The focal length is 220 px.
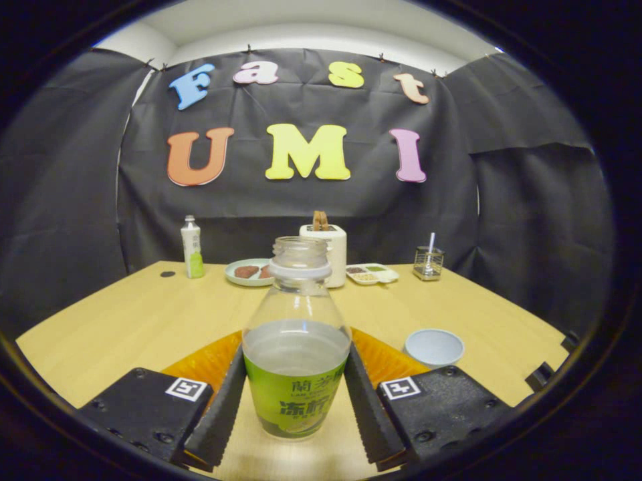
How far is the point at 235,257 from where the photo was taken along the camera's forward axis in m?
0.810

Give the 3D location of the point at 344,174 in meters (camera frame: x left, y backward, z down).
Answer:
(-0.098, -0.831, -0.304)

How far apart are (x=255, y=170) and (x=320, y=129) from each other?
34.2 cm

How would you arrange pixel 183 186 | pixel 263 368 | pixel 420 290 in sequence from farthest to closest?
1. pixel 183 186
2. pixel 420 290
3. pixel 263 368

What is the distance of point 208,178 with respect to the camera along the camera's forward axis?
0.760m

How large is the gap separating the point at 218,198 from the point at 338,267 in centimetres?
57.1

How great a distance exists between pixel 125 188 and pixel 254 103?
76.0cm

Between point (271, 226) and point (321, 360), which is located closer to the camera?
point (321, 360)

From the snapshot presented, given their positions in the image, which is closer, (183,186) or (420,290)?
(420,290)

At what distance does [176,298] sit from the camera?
41.6 centimetres

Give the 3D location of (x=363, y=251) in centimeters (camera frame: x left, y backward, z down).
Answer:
(-17.6, -87.7, 5.1)

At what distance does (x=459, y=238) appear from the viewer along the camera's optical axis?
0.901 metres

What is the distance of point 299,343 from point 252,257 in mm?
773

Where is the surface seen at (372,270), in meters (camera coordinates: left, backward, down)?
(-0.171, -0.685, 0.112)

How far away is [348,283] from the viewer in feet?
1.968

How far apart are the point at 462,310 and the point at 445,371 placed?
0.442m

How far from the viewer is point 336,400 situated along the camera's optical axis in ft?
0.604

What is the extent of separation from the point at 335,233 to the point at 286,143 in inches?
20.69

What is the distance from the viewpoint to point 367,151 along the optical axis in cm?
83.3

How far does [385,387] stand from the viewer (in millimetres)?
63

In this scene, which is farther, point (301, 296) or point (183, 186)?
point (183, 186)

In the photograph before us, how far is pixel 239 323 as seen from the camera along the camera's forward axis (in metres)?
0.355

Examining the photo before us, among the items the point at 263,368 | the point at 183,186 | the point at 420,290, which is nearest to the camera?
the point at 263,368
